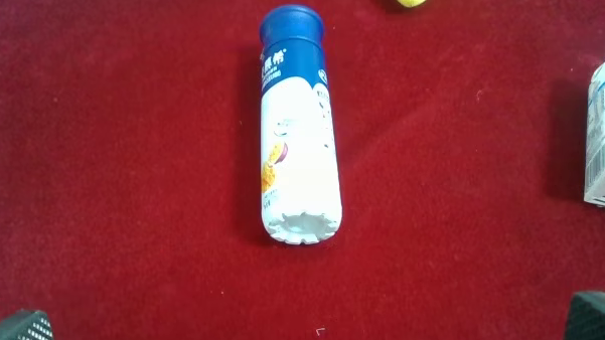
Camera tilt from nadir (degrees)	34
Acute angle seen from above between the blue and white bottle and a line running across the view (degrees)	87
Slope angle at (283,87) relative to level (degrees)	20
